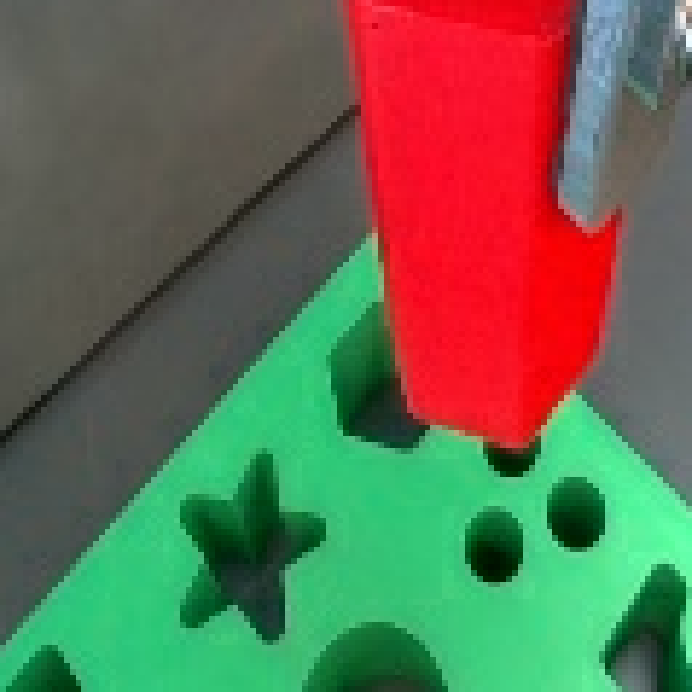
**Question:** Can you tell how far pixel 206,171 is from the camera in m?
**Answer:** The camera is 0.449 metres from pixel 206,171.

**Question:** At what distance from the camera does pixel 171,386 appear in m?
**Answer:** Roughly 0.433 metres from the viewpoint.

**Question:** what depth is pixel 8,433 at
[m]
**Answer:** Looks like 0.435 metres.

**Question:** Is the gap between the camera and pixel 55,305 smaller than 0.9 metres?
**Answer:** Yep.

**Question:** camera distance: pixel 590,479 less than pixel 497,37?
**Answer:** Nope.

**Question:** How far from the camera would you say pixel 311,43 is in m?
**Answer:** Maybe 0.462 metres.

